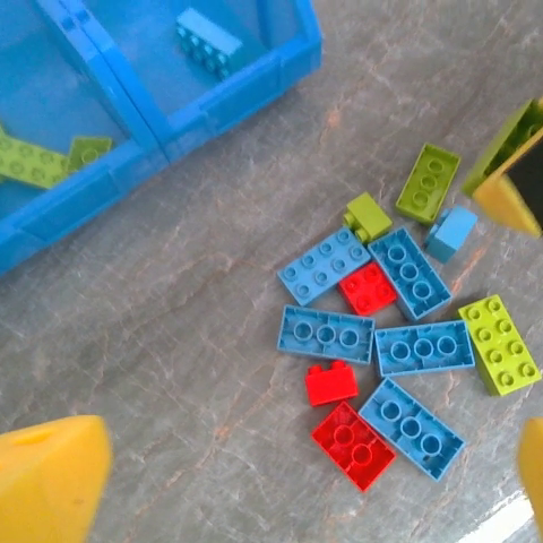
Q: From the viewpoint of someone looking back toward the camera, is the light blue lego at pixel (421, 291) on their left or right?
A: Left
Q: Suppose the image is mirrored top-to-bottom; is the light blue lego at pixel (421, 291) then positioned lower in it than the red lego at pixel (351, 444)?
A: Yes
